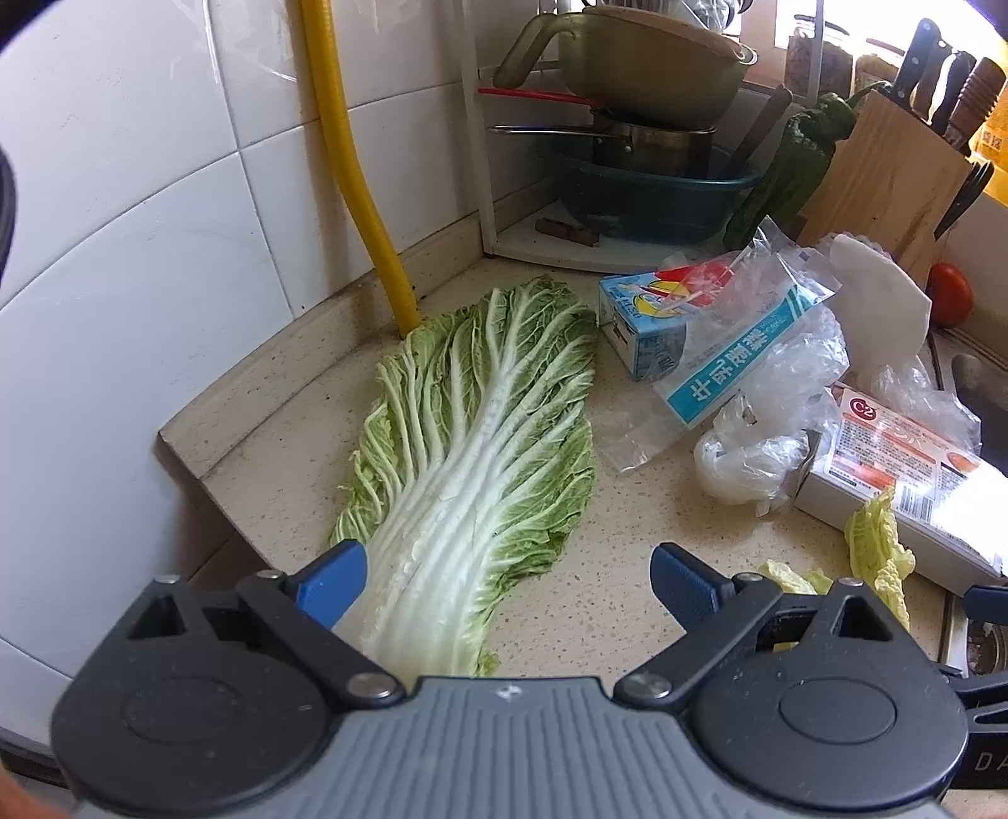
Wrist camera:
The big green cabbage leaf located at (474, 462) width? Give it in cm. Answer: 12.2 centimeters.
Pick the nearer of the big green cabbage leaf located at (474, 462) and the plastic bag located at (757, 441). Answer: The plastic bag.
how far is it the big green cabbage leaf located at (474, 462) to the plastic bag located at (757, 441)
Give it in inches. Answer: 5.6 inches.
